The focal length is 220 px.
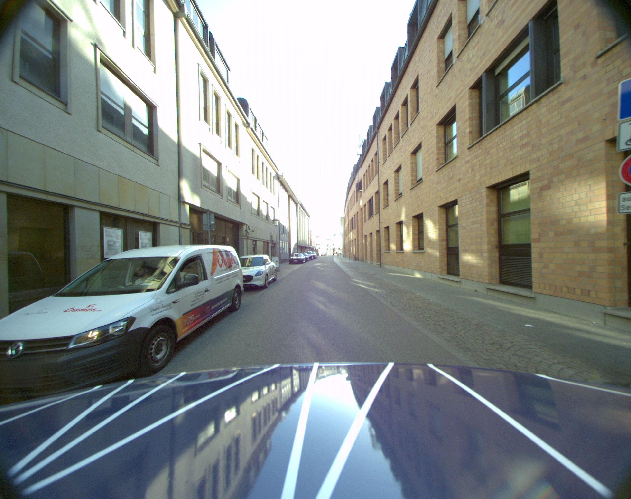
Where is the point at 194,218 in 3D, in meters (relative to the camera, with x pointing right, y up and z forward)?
(-6.35, 1.75, 11.49)

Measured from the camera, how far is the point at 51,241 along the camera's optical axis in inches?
196

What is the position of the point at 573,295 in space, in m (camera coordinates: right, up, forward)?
(5.49, -0.94, 4.73)

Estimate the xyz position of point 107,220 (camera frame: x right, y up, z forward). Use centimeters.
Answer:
(-596, 88, 633)

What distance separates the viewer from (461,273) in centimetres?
851

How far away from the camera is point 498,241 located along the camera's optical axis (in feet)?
23.2

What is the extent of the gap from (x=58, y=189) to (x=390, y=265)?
17419 mm

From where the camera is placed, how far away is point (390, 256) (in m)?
17.5

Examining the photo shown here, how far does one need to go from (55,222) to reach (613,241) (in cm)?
1155

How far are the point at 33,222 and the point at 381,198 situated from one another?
19604 millimetres

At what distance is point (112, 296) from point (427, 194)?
12.2 m

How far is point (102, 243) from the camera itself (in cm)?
621

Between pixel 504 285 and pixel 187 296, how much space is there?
8695mm

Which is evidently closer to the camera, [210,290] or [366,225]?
[210,290]

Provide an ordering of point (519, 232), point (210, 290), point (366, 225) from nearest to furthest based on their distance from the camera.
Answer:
1. point (210, 290)
2. point (519, 232)
3. point (366, 225)

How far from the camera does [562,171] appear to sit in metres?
4.86

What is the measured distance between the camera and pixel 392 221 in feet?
55.2

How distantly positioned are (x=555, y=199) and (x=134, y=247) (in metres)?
11.6

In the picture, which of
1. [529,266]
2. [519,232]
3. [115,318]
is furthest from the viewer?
[519,232]

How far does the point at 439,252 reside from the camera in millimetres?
10188

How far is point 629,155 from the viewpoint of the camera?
2.31 metres

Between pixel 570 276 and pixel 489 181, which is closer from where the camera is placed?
pixel 570 276

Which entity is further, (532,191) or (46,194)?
(532,191)
